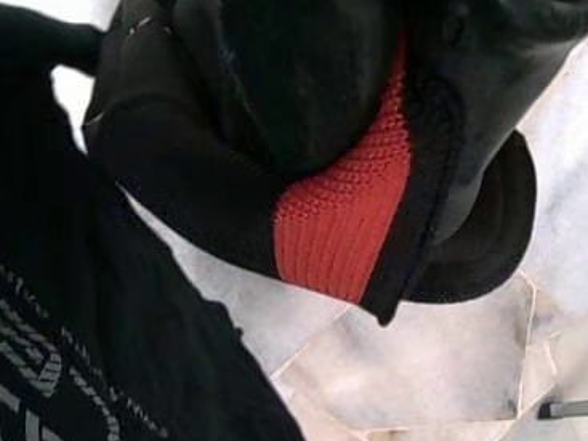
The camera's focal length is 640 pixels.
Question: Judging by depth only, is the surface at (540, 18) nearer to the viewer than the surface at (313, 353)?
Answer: Yes

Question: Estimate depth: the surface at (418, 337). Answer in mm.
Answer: Roughly 830 millimeters

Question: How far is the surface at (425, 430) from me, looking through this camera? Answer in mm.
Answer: Roughly 876 millimeters

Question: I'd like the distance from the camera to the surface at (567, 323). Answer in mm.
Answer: Roughly 857 millimeters

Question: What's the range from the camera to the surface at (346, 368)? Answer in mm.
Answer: Roughly 828 millimeters

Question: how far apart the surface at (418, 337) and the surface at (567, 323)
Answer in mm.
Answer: Roughly 217 millimeters

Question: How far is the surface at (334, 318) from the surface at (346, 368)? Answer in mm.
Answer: Roughly 75 millimeters

